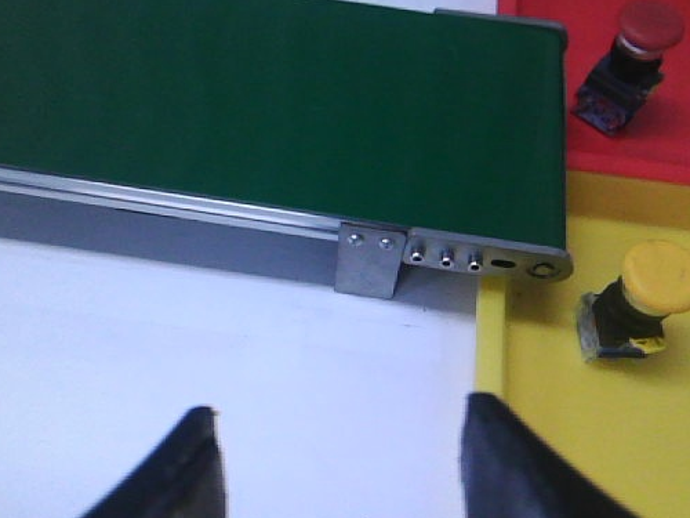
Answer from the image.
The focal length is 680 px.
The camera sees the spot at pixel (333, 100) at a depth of 36.3 cm.
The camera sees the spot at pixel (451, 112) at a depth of 36.4 cm.
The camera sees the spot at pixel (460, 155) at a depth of 35.0 cm.
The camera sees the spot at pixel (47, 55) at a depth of 36.6 cm.
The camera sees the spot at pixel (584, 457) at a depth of 34.6 cm.
